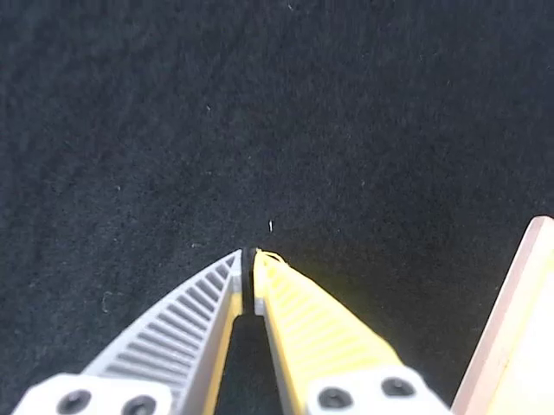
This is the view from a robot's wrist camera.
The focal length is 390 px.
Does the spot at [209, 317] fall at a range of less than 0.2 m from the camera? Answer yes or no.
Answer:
Yes.
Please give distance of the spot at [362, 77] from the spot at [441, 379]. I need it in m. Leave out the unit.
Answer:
0.139
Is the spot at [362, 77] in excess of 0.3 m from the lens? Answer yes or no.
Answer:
No.
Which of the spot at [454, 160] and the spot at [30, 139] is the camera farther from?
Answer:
spot at [454, 160]
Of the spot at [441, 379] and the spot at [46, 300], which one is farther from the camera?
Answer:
spot at [441, 379]
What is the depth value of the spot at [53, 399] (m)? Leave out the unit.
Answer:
0.071
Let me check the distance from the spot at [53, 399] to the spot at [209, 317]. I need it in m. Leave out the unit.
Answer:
0.040
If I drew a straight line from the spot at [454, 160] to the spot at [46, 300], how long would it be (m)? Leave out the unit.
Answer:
0.184
